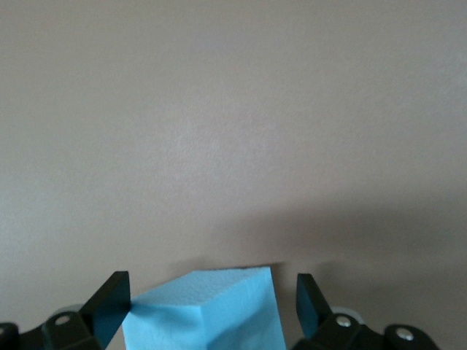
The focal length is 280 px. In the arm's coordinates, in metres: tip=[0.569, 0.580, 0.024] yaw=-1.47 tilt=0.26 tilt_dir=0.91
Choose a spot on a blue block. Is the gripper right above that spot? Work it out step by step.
Blue block: at (214, 309)
Where the gripper would land: (216, 278)
Error right in the picture ≈ 0.008 m
Error up in the picture ≈ -0.002 m
Picture right, in the arm's axes = (cos(yaw), sin(yaw)) = (cos(-1.47), sin(-1.47)) = (0.101, -0.995)
Picture up, in the arm's axes = (-sin(yaw), cos(yaw)) = (0.995, 0.101)
Move = error right × picture right + error up × picture up = 0.008 × (0.101, -0.995) + (-0.002) × (0.995, 0.101) = (-0.001, -0.008) m
New position = tip + move = (0.569, 0.580) + (-0.001, -0.008) = (0.568, 0.572) m
Distance to move = √((-0.001)² + (-0.008)²) = 0.008 m
Lined up (within 0.02 m)? 0.008 < 0.02, so yes
